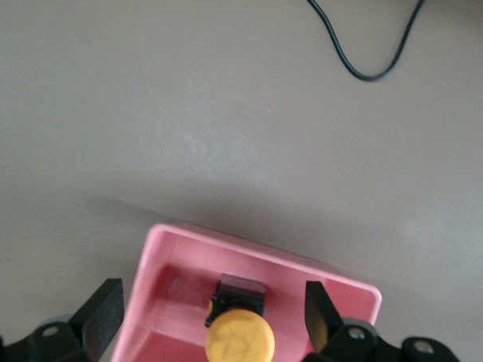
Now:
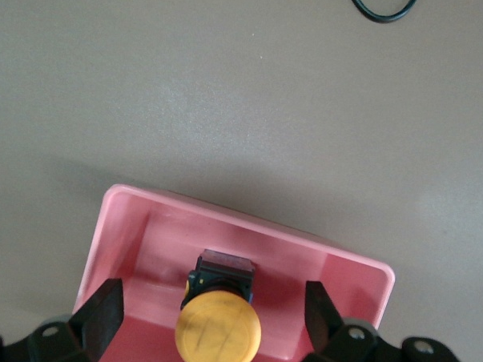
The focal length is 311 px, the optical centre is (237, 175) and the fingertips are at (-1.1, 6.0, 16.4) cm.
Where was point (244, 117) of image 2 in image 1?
[255, 160]
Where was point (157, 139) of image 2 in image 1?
[181, 180]
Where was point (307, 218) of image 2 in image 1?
[308, 242]
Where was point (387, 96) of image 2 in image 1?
[375, 142]
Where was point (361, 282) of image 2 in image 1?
[355, 302]
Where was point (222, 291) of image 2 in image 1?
[241, 309]
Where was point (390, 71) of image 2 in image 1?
[377, 121]
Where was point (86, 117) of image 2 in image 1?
[121, 160]
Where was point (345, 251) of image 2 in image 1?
[341, 276]
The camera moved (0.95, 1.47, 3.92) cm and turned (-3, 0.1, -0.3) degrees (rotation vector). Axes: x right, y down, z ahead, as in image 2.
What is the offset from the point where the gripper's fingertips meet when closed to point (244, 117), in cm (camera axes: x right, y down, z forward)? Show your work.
Same point in image 1: (255, 160)
Lens distortion: small
Without the rotation = (255, 160) rotated by (3, -0.1, 0.3) degrees = (255, 144)
Disparity in y = 144 - 117 = 27 px
Pixels from centre = 144 - 175 = -31 px
Depth = (focal length · move down - pixels from centre · move ahead) / disparity = (311 · 1.47 - (-31) · 3.92) / 27 = (457.17 - (-121.52)) / 27 = 578.69 / 27 = 21.4 cm
Right of the camera = (x - centre x) · depth / focal length = (244 - 237) · 21.4 / 311 = 0.5 cm
Down from the camera = (y - centre y) · depth / focal length = (117 - 175) · 21.4 / 311 = -4.0 cm
From the fingertips = (right, down, depth) - fingertips = (0.5, -4.0, 21.4) - (-1.1, 6.0, 16.4) = (1.6, -10.0, 5.0) cm
Between the fingers? no
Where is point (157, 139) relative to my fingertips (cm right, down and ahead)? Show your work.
Same point in image 1: (181, 180)
Lens distortion: small
Without the rotation = (181, 180) rotated by (3, -0.1, 0.3) degrees = (180, 163)
Disparity in y = 163 - 139 = 24 px
Pixels from centre = 163 - 175 = -12 px
Depth = (focal length · move down - pixels from centre · move ahead) / disparity = (311 · 1.47 - (-12) · 3.92) / 24 = (457.17 - (-47.04)) / 24 = 504.21 / 24 = 21.0 cm
Right of the camera = (x - centre x) · depth / focal length = (157 - 237) · 21.0 / 311 = -5.4 cm
Down from the camera = (y - centre y) · depth / focal length = (139 - 175) · 21.0 / 311 = -2.4 cm
From the fingertips = (right, down, depth) - fingertips = (-5.4, -2.4, 21.0) - (-1.1, 6.0, 16.4) = (-4.3, -8.4, 4.6) cm
Between the fingers? no
